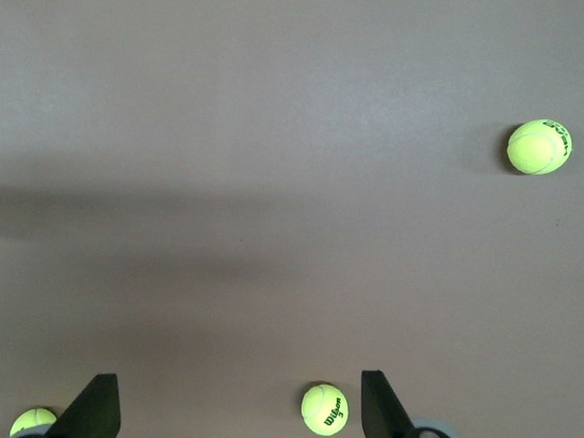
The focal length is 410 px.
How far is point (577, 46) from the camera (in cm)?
51.0
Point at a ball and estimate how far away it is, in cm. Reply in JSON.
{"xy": [538, 150], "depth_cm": 48.7}
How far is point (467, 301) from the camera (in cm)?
58.8
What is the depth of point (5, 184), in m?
0.616
